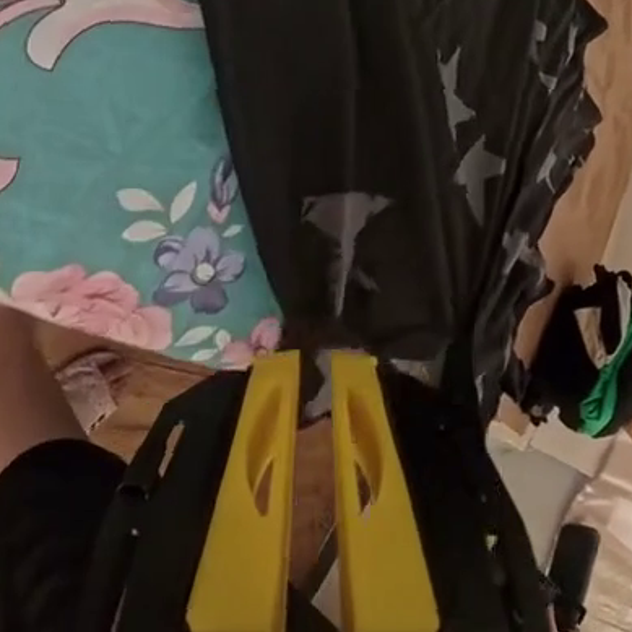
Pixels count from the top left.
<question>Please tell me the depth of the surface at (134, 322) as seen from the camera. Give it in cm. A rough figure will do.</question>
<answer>about 19 centimeters</answer>
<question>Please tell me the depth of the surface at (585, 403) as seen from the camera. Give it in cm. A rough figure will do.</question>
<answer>about 88 centimeters</answer>
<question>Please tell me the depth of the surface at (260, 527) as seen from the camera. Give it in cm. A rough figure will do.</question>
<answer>about 7 centimeters</answer>
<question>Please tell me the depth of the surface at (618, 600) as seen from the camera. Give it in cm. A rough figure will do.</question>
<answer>about 111 centimeters</answer>
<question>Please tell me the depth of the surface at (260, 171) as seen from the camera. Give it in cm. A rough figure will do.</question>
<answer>about 19 centimeters</answer>
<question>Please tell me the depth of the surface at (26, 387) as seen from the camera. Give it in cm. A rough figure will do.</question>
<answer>about 41 centimeters</answer>
